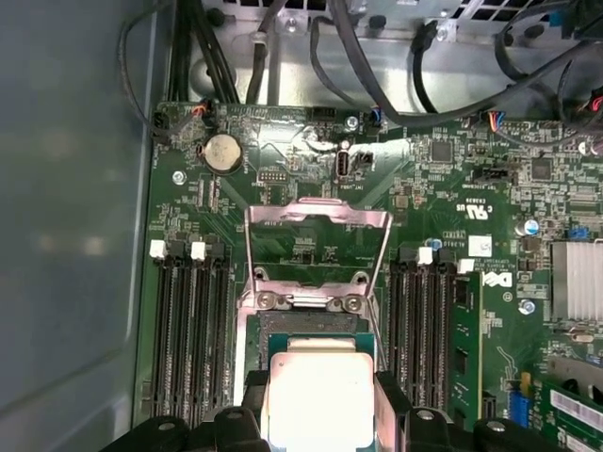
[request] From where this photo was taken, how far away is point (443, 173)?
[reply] Its depth is about 21.0 cm.
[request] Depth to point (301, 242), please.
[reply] That's 20.5 cm.
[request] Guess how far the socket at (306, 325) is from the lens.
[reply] Approximately 19.7 cm.
